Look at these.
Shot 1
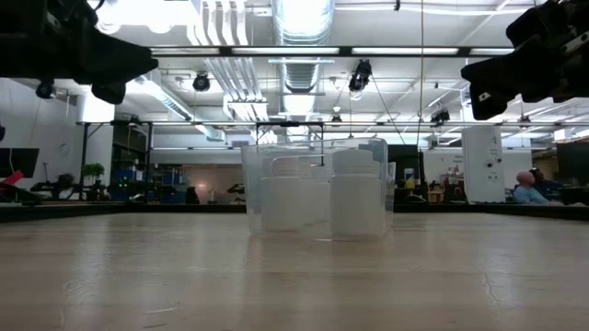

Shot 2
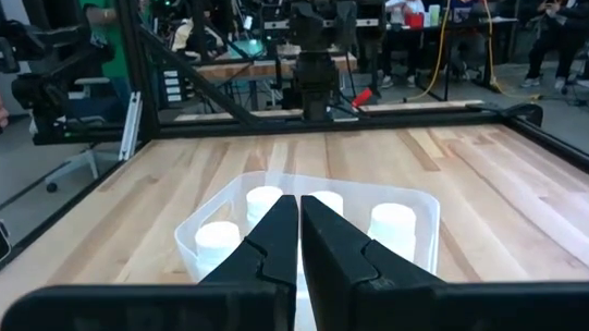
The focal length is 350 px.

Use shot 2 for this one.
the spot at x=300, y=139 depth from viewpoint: 0.713 meters.
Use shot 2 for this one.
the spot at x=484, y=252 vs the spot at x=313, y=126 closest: The spot at x=484, y=252.
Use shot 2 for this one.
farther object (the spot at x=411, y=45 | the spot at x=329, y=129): The spot at x=411, y=45.
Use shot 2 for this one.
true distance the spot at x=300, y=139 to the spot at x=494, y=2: 4.550 meters.
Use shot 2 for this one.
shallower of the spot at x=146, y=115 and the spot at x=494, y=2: The spot at x=146, y=115.
